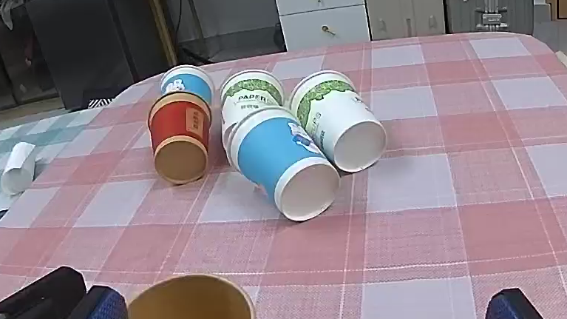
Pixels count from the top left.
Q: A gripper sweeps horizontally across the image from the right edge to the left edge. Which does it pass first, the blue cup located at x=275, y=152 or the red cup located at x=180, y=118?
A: the blue cup
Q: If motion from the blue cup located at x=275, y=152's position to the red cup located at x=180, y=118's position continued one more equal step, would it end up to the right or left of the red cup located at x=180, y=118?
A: left
